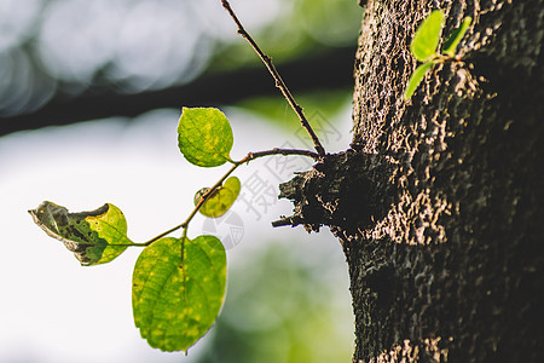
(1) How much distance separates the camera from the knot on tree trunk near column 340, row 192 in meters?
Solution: 0.367 meters
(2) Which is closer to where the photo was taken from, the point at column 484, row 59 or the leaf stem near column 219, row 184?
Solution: The point at column 484, row 59
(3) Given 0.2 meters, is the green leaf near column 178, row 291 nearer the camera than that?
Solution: No
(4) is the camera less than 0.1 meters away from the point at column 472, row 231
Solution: No
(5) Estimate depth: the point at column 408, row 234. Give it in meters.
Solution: 0.342 meters
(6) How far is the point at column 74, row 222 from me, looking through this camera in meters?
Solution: 0.392 meters
